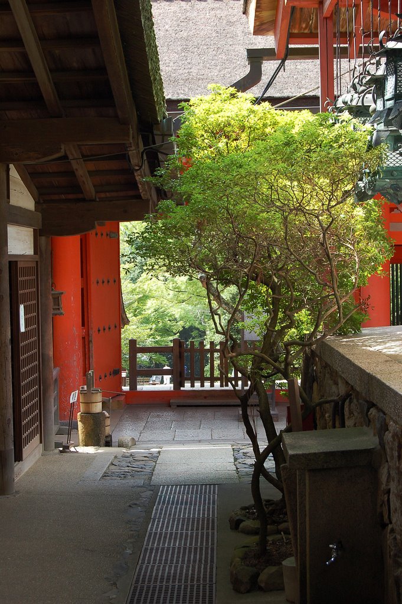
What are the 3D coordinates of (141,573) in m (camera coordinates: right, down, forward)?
(-0.41, 1.86, 4.64)

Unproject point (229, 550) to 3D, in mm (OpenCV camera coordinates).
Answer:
(210, 1842, 5004)

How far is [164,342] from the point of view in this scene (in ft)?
81.3

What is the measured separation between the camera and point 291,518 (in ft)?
12.5

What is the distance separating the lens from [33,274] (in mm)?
8242

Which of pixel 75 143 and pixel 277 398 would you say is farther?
pixel 277 398

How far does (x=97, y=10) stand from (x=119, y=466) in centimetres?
478

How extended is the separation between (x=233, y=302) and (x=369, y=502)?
553 inches

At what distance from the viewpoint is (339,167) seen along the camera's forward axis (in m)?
4.77

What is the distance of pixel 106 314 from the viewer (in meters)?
13.1

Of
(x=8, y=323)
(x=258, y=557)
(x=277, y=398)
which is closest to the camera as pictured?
(x=258, y=557)

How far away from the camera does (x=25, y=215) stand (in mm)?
7602

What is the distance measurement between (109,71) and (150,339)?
17.9 m

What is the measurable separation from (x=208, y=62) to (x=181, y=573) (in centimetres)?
1095

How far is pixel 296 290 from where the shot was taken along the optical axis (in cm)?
620

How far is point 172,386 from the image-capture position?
603 inches

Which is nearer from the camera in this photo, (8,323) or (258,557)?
(258,557)

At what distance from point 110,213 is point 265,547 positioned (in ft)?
16.6

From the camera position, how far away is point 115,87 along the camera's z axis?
6.03m

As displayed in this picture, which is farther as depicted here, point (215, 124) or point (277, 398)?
point (277, 398)

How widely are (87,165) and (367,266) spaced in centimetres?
368

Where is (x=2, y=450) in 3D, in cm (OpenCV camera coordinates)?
(-194, 145, 658)

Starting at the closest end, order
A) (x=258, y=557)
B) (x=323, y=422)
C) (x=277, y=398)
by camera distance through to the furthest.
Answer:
(x=258, y=557) < (x=323, y=422) < (x=277, y=398)
